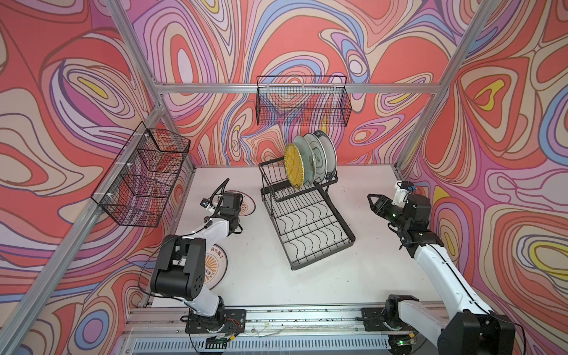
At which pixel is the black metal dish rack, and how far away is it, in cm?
(316, 227), 96.5 cm
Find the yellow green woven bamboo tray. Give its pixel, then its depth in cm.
(293, 164), 86.7 cm
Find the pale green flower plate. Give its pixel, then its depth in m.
(303, 147), 0.825 m
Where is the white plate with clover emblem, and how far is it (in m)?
(321, 170), 0.848 m
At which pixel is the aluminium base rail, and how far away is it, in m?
(361, 329), 0.747 m
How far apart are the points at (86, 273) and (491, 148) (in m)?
1.286
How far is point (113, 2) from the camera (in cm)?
67.9
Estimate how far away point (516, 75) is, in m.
0.624
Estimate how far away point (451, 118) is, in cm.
85.8
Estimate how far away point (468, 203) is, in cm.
79.0
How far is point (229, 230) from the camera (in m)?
0.694
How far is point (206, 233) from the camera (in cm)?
55.0
